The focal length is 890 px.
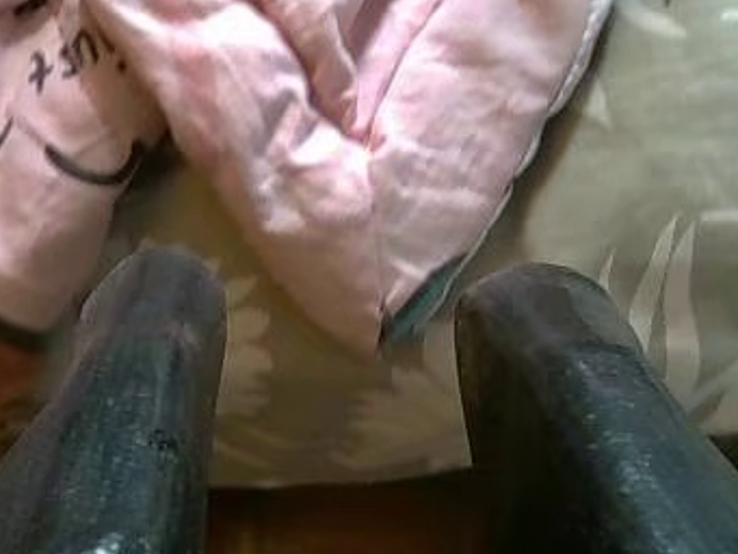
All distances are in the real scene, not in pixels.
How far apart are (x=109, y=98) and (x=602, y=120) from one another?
6.23 inches

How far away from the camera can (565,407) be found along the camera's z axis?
0.071 metres

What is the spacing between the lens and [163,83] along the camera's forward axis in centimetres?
24.7

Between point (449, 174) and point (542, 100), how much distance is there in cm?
3.8

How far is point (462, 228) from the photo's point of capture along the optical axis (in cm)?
27.2

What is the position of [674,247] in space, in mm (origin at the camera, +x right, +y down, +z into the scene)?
(95, -9, 282)

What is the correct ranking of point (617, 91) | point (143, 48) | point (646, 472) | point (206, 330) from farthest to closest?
point (617, 91), point (143, 48), point (206, 330), point (646, 472)

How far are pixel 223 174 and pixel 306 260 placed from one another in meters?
0.036

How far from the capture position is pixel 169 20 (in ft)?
0.820

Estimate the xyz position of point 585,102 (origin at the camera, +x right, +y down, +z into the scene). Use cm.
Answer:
(7.0, -5.6, 28.9)

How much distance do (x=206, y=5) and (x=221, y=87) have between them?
0.028 metres

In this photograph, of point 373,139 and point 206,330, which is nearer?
point 206,330

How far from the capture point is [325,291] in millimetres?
265

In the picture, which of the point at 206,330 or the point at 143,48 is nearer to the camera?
the point at 206,330

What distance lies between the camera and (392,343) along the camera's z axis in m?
0.286

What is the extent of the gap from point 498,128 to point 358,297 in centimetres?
6.8

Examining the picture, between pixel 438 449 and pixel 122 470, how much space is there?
0.288 m

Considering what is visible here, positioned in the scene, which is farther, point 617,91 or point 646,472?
point 617,91

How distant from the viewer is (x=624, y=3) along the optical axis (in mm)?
291

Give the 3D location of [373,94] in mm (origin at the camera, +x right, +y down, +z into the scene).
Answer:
(1, -56, 270)

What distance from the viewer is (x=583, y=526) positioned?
6.5 cm

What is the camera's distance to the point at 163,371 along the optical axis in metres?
0.069

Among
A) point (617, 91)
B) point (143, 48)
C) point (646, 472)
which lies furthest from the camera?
point (617, 91)
